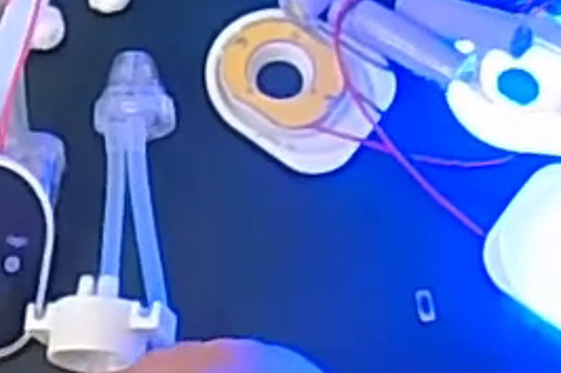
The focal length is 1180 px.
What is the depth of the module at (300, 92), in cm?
38.3
